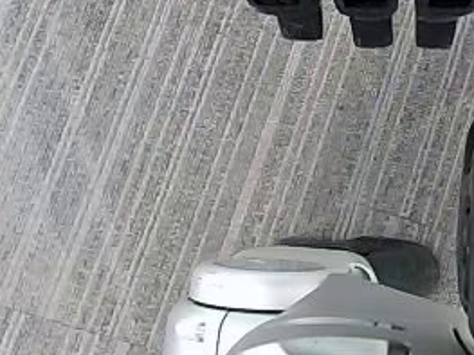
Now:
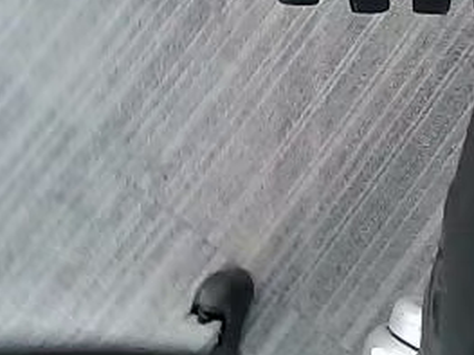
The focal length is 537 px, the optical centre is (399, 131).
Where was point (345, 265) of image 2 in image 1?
[163, 277]
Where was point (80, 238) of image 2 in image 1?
out of view
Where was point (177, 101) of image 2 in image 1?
out of view
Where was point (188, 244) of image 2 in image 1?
out of view
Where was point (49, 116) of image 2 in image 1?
out of view
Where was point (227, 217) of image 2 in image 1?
[12, 271]
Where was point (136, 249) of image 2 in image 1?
out of view
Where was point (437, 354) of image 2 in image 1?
on the gripper
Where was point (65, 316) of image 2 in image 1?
out of view
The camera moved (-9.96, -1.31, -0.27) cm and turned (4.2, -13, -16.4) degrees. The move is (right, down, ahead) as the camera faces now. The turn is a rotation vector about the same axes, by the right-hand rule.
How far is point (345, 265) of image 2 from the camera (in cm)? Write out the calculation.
Same point in image 1: (163, 277)
Lens distortion: small
Without the rotation = (163, 277) rotated by (-4.2, 13, 16.4) degrees = (259, 255)
Disparity in x = 259 - 345 = -86 px
Pixels from centre = 259 - 399 = -140 px
Depth = (focal length * move right - pixels from centre * move ahead) / disparity = (537 * (-9.96) - (-140) * (-0.27)) / (-86) = (-5348.52 - 37.8) / (-86) = -5386.32 / (-86) = 62.6 cm
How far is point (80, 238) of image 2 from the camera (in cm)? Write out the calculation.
Same point in image 1: out of view, so can't triangulate
Estimated depth: about 65.7 cm
